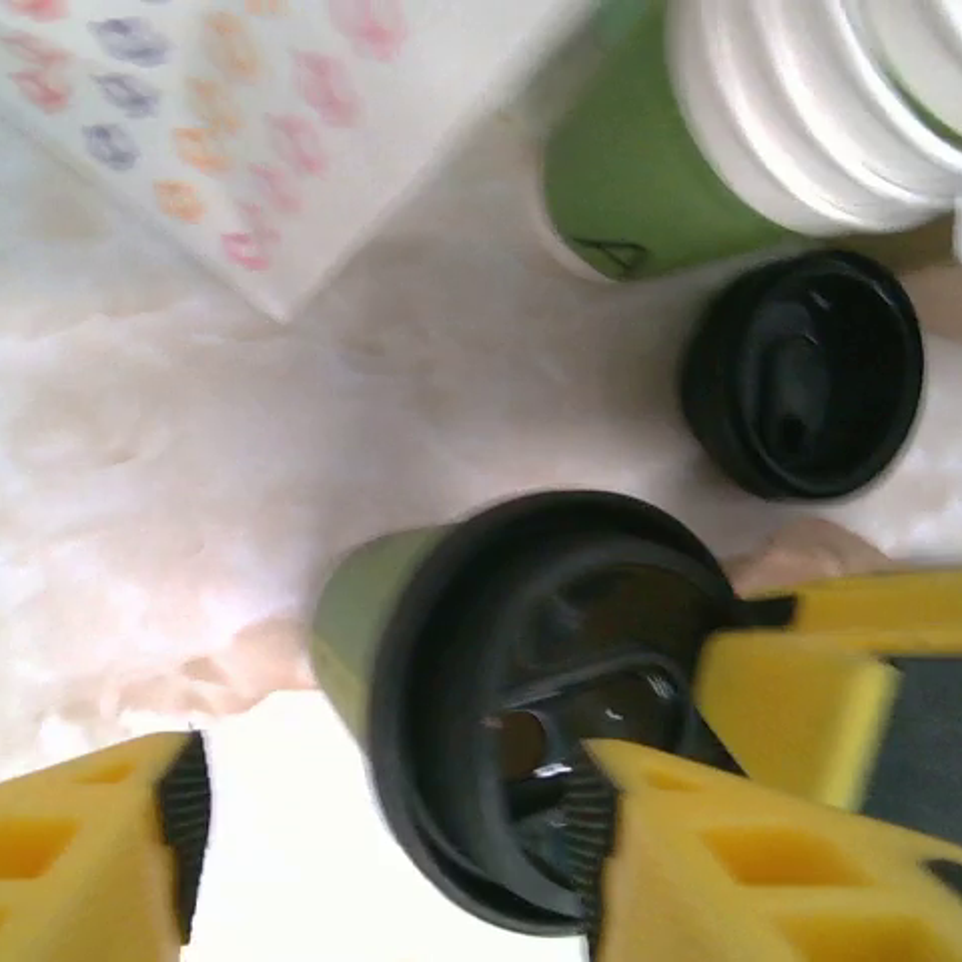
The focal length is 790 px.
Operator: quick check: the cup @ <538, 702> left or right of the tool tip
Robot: It's right for the cup @ <538, 702>.
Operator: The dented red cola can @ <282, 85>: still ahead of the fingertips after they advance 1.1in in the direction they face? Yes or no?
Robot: This image doesn't seem to have a dented red cola can in it.
